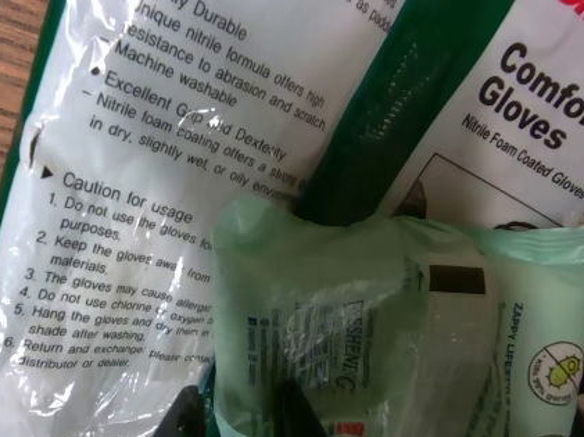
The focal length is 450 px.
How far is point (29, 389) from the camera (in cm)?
9.1
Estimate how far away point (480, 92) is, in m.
0.091
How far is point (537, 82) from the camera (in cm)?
9.2
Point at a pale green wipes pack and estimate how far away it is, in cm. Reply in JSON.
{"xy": [421, 318], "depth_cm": 8.7}
